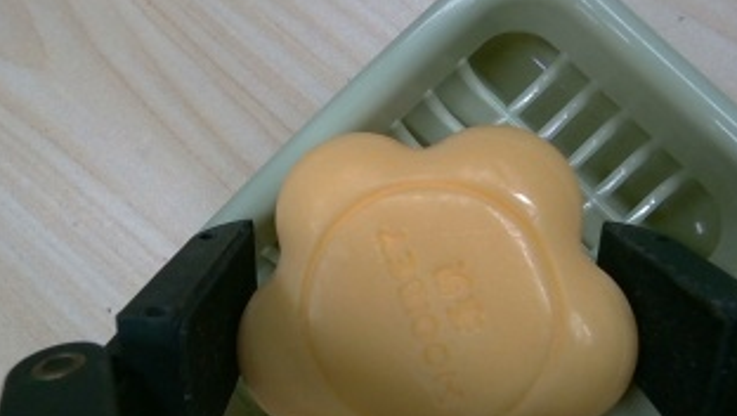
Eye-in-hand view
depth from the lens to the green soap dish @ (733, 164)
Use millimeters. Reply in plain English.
From the lens, the green soap dish @ (733, 164) is about 98 millimeters away.
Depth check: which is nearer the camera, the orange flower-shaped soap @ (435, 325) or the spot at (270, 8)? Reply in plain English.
From the camera's viewpoint, the closer of the orange flower-shaped soap @ (435, 325) and the spot at (270, 8) is the orange flower-shaped soap @ (435, 325).
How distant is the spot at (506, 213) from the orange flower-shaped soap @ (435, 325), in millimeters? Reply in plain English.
The segment joining the orange flower-shaped soap @ (435, 325) and the spot at (506, 213) has a length of 18 millimeters.
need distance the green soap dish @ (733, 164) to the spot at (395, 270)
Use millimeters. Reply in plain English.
In the real scene, the green soap dish @ (733, 164) and the spot at (395, 270) are separated by 74 millimeters, point to point.
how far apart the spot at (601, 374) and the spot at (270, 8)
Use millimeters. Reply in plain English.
The spot at (270, 8) lies at a distance from the spot at (601, 374) of about 124 millimeters.
